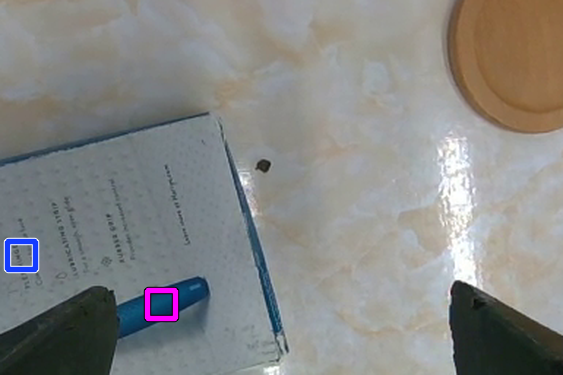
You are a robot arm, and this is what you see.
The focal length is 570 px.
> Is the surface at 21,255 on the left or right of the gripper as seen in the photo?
Easy: left.
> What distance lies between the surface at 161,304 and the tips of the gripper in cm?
10.6 cm, roughly.
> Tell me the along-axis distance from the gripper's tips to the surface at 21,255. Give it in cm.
It's 5.8 cm.
